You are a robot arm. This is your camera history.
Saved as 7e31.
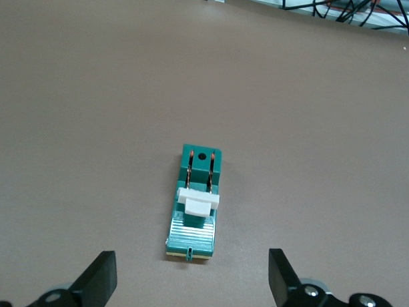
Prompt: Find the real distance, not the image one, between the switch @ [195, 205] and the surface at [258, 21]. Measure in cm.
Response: About 42.1 cm.

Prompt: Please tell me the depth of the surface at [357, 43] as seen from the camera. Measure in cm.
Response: About 51.0 cm.

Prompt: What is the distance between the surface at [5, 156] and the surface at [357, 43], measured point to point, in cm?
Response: About 61.1 cm.

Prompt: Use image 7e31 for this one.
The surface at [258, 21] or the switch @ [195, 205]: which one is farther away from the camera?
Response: The surface at [258, 21].

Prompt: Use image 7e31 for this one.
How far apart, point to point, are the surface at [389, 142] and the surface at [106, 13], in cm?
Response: About 50.0 cm.

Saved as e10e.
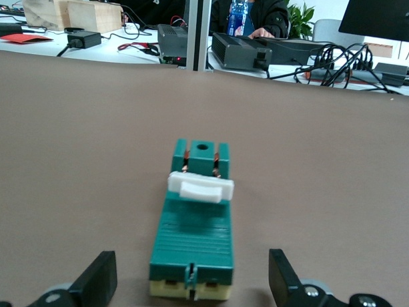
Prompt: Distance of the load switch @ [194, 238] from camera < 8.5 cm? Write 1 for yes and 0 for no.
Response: 0

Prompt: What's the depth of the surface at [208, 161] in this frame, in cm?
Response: About 17.6 cm.

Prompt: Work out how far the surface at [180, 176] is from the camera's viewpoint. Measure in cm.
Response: About 14.7 cm.

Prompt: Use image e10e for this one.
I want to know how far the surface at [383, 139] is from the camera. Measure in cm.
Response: About 35.1 cm.

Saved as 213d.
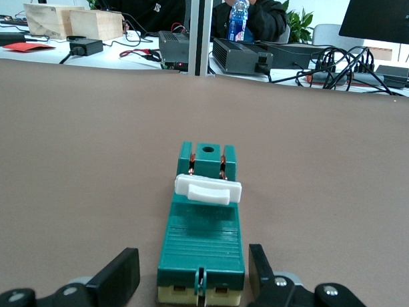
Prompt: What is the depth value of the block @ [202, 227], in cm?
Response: About 14.2 cm.

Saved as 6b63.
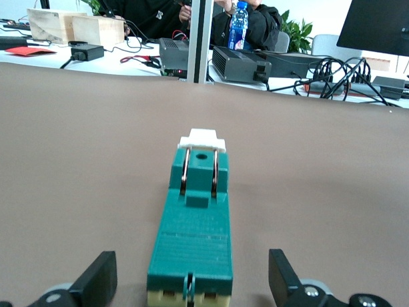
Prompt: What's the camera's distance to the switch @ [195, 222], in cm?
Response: About 15.2 cm.

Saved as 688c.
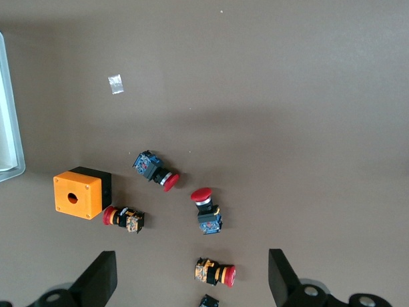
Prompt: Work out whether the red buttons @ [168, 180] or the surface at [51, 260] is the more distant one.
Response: The surface at [51, 260].

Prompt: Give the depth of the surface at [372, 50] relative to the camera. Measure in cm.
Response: About 34.6 cm.

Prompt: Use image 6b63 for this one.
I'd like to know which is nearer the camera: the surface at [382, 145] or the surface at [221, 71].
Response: The surface at [382, 145].

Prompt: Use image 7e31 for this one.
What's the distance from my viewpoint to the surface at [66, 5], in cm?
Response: About 44.3 cm.

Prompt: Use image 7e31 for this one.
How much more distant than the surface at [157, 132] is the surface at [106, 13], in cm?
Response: About 12.0 cm.

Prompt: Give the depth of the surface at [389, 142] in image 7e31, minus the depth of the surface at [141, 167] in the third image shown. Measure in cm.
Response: 13.1 cm.

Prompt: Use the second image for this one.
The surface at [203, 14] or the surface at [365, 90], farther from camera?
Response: The surface at [365, 90].

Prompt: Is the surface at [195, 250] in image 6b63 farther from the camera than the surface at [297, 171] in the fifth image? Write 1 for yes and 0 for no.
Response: 0

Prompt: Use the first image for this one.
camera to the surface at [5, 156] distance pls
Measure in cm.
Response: About 28.3 cm.

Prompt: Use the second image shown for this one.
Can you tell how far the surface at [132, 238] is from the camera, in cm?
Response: About 17.0 cm.

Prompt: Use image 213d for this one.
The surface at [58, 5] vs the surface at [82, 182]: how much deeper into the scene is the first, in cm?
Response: About 64.2 cm.

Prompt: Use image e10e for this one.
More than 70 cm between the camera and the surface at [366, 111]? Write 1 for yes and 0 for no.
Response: 0

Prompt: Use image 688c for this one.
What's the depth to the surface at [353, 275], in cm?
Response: About 43.5 cm.

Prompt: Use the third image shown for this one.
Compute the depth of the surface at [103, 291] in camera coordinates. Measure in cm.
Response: About 11.0 cm.

